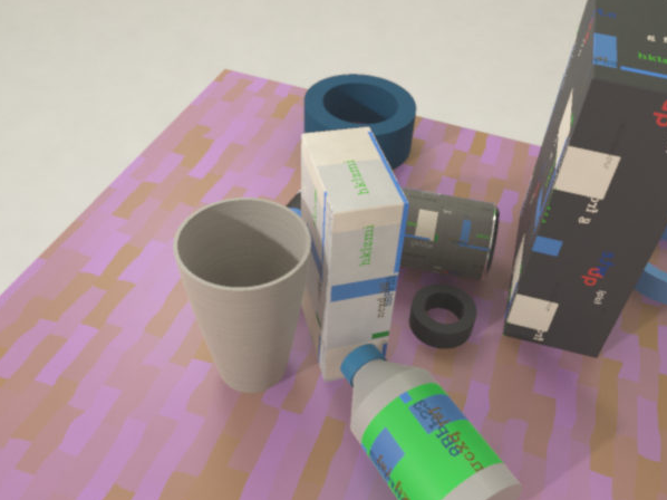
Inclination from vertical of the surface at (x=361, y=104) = 0°
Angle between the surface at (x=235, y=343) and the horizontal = 82°
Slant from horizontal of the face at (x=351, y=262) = 90°
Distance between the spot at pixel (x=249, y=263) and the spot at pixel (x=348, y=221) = 4.5 inches
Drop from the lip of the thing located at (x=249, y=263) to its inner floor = 4.7 inches
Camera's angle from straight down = 46°
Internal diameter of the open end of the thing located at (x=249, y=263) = 3.0 inches
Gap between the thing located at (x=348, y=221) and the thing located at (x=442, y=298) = 1.3 inches
